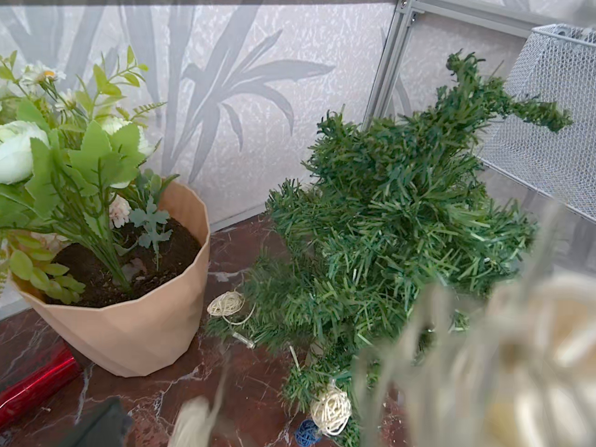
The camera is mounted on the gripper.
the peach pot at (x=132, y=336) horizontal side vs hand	Left.
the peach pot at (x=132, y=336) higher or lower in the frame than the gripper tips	Higher.
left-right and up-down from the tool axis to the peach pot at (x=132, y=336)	14.6 centimetres to the left and 13.9 centimetres down.
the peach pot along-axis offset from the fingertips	17.5 centimetres.
